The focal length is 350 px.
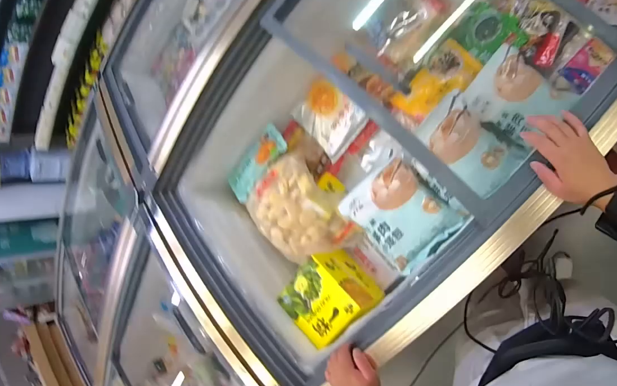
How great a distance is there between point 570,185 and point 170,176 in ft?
3.07

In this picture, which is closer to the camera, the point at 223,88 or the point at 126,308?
the point at 223,88

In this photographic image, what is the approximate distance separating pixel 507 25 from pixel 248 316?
99.2 cm

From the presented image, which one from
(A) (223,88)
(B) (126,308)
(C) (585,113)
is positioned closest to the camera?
(C) (585,113)

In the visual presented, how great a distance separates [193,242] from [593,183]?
88.3 centimetres

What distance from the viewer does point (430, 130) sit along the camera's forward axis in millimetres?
722

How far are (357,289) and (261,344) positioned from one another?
0.27m

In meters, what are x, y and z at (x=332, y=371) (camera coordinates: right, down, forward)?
(0.035, 0.337, 0.597)

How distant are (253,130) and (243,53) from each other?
0.26 m

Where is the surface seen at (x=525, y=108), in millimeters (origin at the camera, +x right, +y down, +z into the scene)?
(465, -198, 637)

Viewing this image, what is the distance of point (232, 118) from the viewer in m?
0.91

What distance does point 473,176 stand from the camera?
24.28 inches

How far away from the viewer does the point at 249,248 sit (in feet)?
3.02

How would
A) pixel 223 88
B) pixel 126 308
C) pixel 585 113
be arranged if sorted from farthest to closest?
pixel 126 308
pixel 223 88
pixel 585 113

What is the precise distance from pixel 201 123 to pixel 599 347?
0.95 meters

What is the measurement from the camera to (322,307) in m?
0.78

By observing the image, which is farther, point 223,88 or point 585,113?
point 223,88

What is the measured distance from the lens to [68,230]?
5.509 ft

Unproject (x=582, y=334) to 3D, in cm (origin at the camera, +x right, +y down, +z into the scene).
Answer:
(33.3, 17.5, 30.2)

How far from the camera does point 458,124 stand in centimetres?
66.0

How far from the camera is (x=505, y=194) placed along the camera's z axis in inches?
18.45

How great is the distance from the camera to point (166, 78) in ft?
4.34
